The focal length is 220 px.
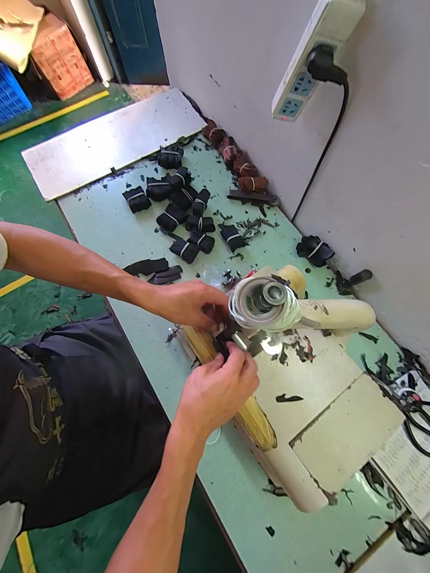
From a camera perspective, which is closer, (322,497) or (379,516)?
(322,497)

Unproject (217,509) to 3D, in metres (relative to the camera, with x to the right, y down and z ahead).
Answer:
(0.005, 0.426, 0.425)

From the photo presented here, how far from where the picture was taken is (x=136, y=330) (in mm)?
530

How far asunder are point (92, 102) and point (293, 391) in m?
2.563

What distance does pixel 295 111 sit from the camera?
0.410 m

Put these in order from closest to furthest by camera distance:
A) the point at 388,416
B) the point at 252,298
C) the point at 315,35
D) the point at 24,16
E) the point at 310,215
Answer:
the point at 252,298, the point at 315,35, the point at 388,416, the point at 310,215, the point at 24,16

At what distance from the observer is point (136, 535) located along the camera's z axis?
23.8 cm

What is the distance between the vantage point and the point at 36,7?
4.721 feet

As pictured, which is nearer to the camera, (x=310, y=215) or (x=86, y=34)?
(x=310, y=215)

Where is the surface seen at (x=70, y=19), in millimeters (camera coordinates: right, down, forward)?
(-936, -1737, 1443)

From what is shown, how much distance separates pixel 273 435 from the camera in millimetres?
343

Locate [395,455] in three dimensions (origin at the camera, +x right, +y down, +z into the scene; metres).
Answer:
(0.367, 0.345, 0.452)

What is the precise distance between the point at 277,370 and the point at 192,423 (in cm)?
17.2

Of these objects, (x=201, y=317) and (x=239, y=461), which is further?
(x=239, y=461)

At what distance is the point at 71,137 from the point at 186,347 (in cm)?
73.3

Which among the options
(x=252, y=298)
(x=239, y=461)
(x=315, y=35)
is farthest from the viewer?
(x=239, y=461)

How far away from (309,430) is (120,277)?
0.375 meters

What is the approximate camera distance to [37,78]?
5.381 ft

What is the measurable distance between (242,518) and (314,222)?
65.7cm

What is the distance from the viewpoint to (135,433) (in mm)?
466

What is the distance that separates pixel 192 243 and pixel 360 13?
1.457 ft

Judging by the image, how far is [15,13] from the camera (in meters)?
1.451

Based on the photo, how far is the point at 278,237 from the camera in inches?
24.43
